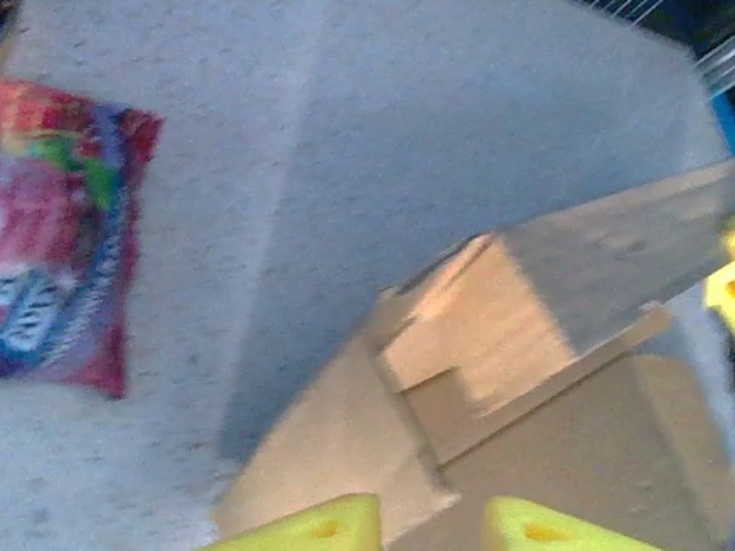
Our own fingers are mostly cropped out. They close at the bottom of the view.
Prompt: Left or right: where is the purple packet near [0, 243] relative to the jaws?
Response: Left

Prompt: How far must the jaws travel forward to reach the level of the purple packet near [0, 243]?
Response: ~14.2 cm

